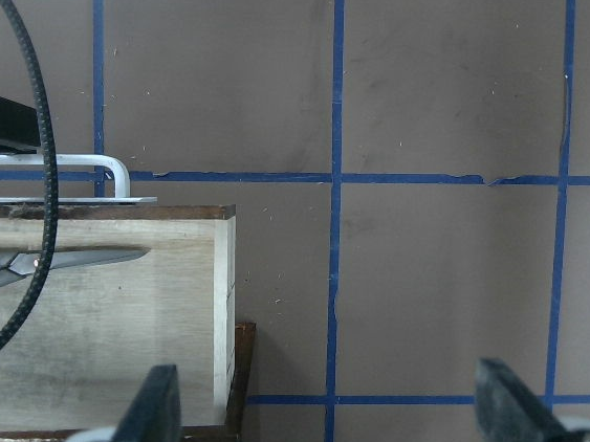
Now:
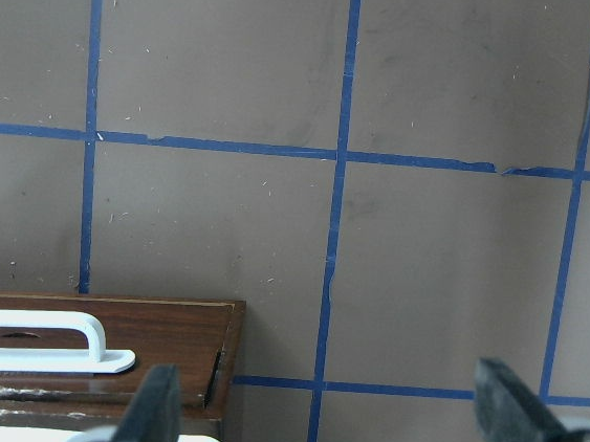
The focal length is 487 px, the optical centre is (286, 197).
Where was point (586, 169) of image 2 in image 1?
[569, 174]
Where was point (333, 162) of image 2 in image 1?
[329, 185]
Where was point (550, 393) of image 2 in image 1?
[555, 392]
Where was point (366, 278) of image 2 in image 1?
[368, 292]
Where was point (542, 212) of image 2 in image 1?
[531, 218]
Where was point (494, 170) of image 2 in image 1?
[482, 181]
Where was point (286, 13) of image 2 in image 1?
[275, 49]
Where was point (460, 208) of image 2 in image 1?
[453, 220]
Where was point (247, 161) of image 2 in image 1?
[248, 190]
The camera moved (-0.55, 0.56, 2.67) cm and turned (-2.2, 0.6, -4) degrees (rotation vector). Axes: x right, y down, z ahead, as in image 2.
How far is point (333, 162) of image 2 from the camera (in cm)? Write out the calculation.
In image 1: (329, 185)
Lens distortion: small
Corrected for the turn = (329, 185) rotated by (2.2, -0.6, 4) degrees = (325, 169)
Parallax in x = 325 − 333 = -8 px, too small to triangulate
Estimated depth ≈ 47.9 cm
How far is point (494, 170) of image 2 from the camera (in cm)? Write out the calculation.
In image 1: (482, 181)
Lens distortion: small
Corrected for the turn = (482, 181) rotated by (2.2, -0.6, 4) degrees = (478, 176)
Parallax in x = 478 − 494 = -16 px
Pixels from centre = 478 − 286 = 192 px
Depth = (focal length × move right − pixels from centre × move ahead) ÷ parallax = (487 × (-0.55) − 192 × 2.67) ÷ (-16) = (-267.85 − 512.64) ÷ (-16) = -780.49 ÷ (-16) = 48.8 cm
